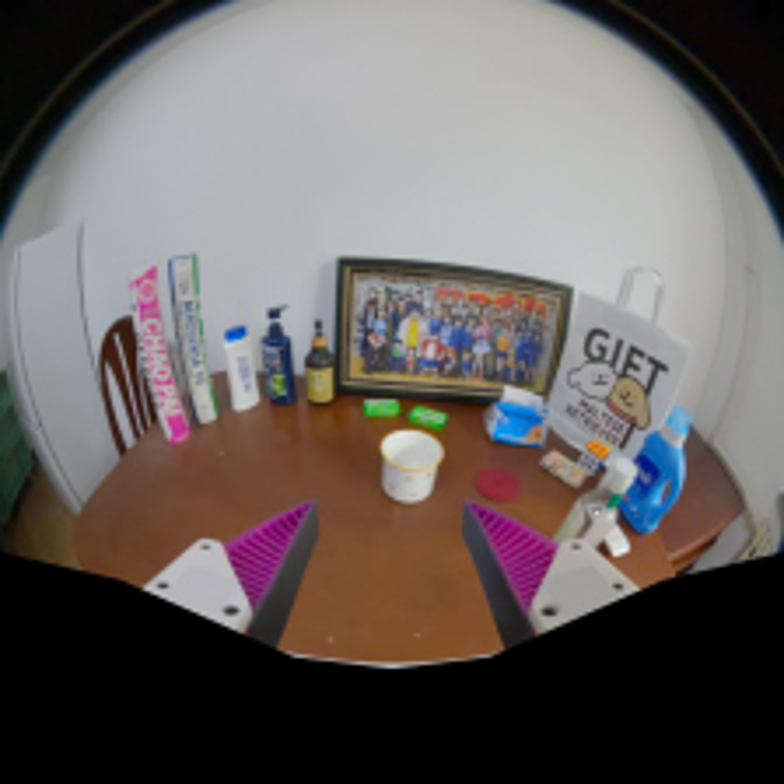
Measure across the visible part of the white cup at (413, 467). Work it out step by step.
Physical span ~ 12.0 cm
Opposite edges: (413, 432), (413, 502)
Span in pixels = 502 - 432 = 70 px
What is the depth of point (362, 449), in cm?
60.3
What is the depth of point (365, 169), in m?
0.61
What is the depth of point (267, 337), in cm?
64.8
